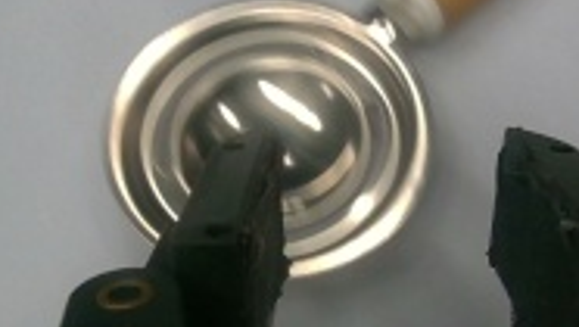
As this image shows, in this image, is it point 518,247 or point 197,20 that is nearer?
point 518,247

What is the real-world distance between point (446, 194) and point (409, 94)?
2.5 cm

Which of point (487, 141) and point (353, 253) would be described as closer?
point (353, 253)

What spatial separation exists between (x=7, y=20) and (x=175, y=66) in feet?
0.188

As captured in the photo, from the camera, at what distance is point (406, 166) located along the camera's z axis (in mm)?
150

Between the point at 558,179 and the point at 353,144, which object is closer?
the point at 558,179

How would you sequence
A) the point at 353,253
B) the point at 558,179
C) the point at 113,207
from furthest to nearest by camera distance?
the point at 113,207 → the point at 353,253 → the point at 558,179

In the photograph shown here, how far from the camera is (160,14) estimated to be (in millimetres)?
186

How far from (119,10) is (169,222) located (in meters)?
0.070

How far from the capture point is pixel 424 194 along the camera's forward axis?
0.524 ft

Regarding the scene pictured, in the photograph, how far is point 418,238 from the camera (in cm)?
15.5

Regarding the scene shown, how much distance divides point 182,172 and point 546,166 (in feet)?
0.290

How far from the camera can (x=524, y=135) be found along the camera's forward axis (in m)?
0.101

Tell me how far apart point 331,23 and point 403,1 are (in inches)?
0.72

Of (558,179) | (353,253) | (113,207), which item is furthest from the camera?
(113,207)

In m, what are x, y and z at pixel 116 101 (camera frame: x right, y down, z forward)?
(-0.040, -0.015, 0.161)

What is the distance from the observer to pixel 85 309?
0.070m

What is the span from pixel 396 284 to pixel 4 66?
117 millimetres

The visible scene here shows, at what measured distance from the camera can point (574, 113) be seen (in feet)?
0.545

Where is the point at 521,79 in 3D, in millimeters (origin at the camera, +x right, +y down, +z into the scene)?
(60, -22, 171)

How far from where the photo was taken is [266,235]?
3.57 inches

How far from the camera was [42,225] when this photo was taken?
0.533 ft

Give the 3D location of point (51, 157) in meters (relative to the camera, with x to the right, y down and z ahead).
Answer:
(-0.058, -0.002, 0.170)
